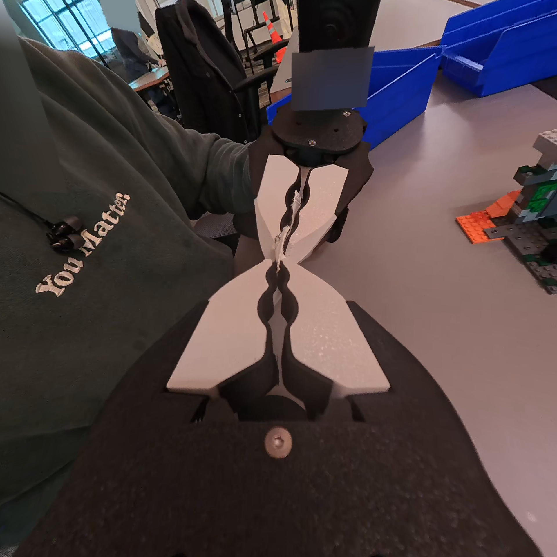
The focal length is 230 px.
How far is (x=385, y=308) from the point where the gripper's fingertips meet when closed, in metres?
0.182

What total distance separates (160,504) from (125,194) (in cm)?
27.0

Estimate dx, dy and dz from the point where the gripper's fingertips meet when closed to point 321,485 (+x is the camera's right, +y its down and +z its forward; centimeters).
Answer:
(0.8, 4.7, -10.0)

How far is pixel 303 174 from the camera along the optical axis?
197mm

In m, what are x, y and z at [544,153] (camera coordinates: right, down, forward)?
(0.264, -0.125, 0.232)

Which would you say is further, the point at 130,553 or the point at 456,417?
the point at 456,417

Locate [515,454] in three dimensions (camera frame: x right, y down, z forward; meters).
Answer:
(0.178, 0.132, 0.175)

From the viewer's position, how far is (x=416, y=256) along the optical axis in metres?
0.301

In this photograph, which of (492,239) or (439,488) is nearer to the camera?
(439,488)

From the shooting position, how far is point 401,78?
15.96 inches

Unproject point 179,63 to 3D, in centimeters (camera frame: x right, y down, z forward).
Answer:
(-43.4, -94.3, 102.4)

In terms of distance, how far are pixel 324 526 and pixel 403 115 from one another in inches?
24.40

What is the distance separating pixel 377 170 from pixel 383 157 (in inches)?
1.72

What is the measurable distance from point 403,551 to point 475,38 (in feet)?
2.955

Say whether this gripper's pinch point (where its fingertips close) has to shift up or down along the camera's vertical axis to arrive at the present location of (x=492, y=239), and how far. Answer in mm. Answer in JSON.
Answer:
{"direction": "up", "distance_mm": 38}

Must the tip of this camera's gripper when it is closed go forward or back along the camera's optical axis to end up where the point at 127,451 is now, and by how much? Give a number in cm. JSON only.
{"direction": "back", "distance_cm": 9.3}

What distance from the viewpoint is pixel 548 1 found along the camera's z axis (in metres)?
0.504

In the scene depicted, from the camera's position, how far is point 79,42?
3984mm

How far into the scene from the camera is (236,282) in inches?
4.22

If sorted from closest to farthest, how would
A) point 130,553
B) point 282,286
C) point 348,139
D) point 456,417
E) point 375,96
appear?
point 130,553 < point 456,417 < point 282,286 < point 348,139 < point 375,96

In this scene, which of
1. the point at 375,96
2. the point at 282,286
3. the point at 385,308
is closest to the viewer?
the point at 282,286

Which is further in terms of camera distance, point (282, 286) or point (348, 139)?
point (348, 139)

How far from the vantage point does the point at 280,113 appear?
0.623ft

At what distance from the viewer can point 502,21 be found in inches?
20.71

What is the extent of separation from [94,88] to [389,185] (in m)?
0.417

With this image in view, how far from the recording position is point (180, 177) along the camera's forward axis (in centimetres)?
37.5

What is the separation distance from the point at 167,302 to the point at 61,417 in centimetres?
11.8
